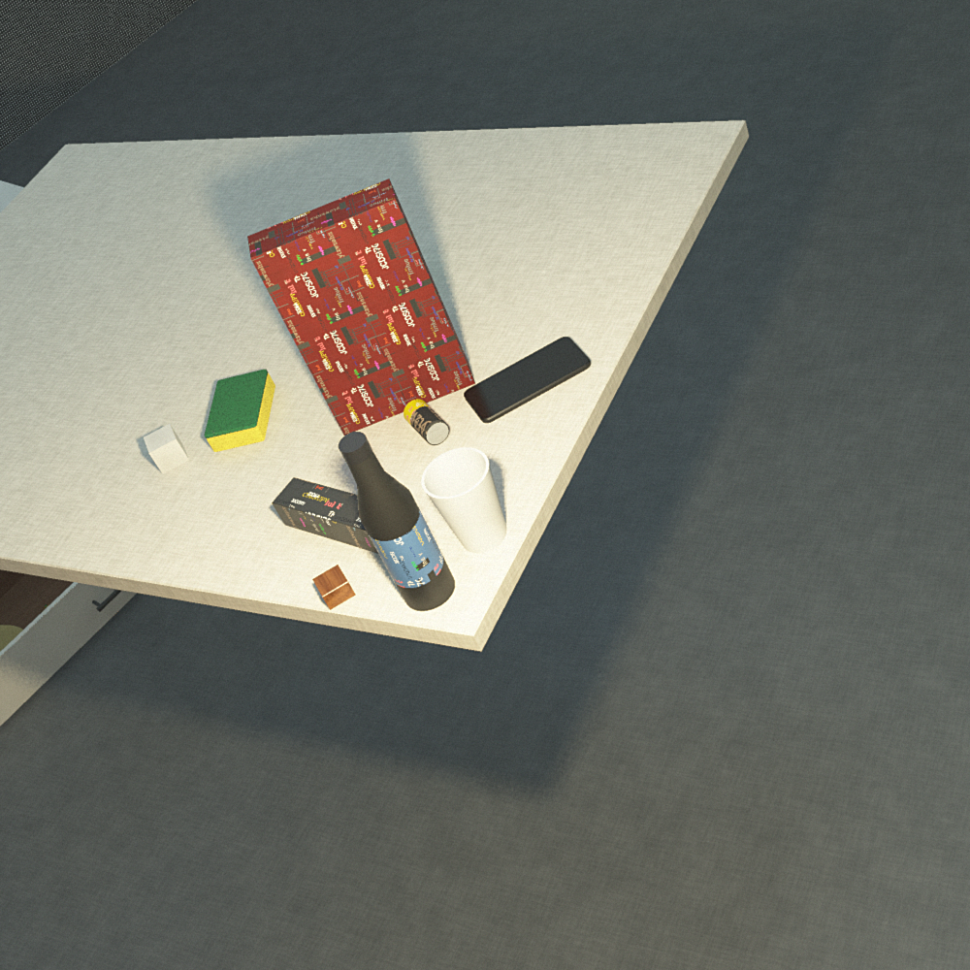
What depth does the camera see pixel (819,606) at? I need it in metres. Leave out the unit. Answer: 2.56
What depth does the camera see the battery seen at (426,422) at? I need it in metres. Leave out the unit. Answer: 1.80
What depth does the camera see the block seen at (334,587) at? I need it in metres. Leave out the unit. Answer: 1.66
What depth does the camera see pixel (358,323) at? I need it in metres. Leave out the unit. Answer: 1.78
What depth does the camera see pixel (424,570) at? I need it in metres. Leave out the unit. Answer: 1.58
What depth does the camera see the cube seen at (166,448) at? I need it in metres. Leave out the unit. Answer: 1.93
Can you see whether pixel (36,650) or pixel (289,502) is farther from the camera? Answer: pixel (36,650)
